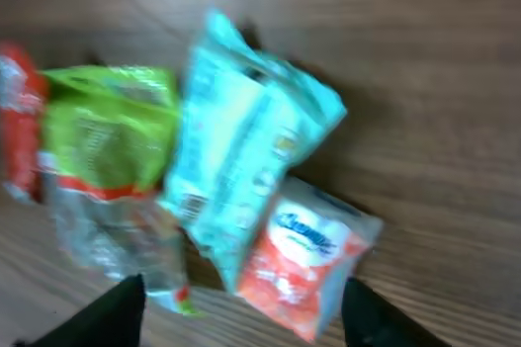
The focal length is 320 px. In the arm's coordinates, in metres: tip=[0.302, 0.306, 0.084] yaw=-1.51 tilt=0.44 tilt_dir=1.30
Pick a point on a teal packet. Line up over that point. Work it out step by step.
Teal packet: at (246, 145)
Where the gripper would land: (296, 217)
Offset right in the picture ~ -0.021 m
Offset up in the picture ~ 0.032 m
Picture right, in the arm's axes = (cos(yaw), sin(yaw)) = (cos(-1.51), sin(-1.51)) = (0.061, -0.998)
Picture up, in the arm's axes = (-sin(yaw), cos(yaw)) = (0.998, 0.061)
Move = offset right * picture right + offset up * picture up = -0.021 * (0.061, -0.998) + 0.032 * (0.998, 0.061) = (0.031, 0.023) m
New position = tip + move = (0.302, 0.306) + (0.031, 0.023) = (0.333, 0.329) m
Length of the move = sqrt(0.031**2 + 0.023**2) = 0.039 m
Lined up already (within 0.02 m)? 0.039 >= 0.02, so no
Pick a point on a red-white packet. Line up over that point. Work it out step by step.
Red-white packet: at (310, 255)
Where the gripper would land: (296, 217)
Offset right in the picture ~ 0.008 m
Offset up in the picture ~ -0.017 m
Picture right, in the arm's axes = (cos(yaw), sin(yaw)) = (cos(-1.51), sin(-1.51)) = (0.061, -0.998)
Picture up, in the arm's axes = (-sin(yaw), cos(yaw)) = (0.998, 0.061)
Move = offset right * picture right + offset up * picture up = 0.008 * (0.061, -0.998) + (-0.017) * (0.998, 0.061) = (-0.016, -0.009) m
New position = tip + move = (0.302, 0.306) + (-0.016, -0.009) = (0.286, 0.297) m
Length of the move = sqrt((-0.016)**2 + (-0.009)**2) = 0.018 m
Lined up already (within 0.02 m)? 0.018 < 0.02, so yes
